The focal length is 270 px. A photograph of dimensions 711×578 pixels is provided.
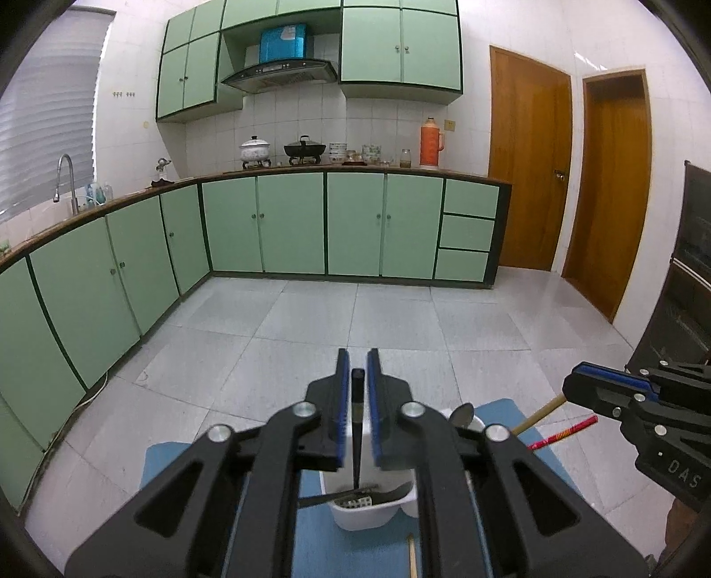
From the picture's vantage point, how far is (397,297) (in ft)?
5.713

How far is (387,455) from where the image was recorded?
2.52 inches

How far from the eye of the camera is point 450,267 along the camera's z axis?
1.793 meters

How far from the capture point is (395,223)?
1686 millimetres

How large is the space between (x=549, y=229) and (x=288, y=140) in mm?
2491

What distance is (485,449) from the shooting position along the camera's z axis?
61mm

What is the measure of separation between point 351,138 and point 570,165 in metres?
2.059

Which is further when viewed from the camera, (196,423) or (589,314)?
(589,314)

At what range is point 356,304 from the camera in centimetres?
165.4

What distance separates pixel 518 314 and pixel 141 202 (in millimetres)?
2369

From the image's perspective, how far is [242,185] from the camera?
64.04 inches

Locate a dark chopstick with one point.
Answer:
[357,427]

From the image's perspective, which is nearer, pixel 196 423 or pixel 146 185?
pixel 196 423

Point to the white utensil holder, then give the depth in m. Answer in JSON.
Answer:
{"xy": [378, 511], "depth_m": 0.159}

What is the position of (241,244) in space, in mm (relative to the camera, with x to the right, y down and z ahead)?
(-834, -342, 1832)

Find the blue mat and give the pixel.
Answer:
(320,547)

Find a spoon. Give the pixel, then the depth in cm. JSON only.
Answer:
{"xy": [462, 414], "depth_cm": 21.5}

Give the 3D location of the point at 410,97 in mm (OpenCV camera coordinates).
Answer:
(399, -1449, 1640)

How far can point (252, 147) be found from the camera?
1681 millimetres

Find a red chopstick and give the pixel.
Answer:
(565,432)

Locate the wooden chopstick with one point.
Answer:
[536, 416]

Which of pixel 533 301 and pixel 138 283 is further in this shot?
pixel 533 301

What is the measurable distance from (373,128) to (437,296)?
1.381 m
